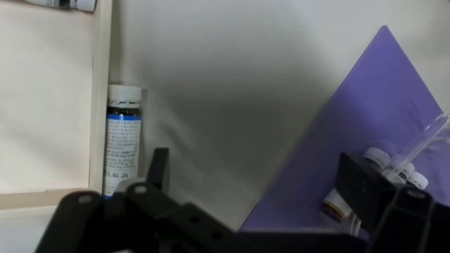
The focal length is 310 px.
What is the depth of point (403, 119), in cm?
32.9
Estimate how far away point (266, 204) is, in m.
0.281
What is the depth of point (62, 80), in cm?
20.3
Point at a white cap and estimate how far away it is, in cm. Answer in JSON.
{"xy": [124, 96], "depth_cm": 20.2}
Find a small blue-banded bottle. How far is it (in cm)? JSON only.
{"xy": [121, 145], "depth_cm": 20.6}
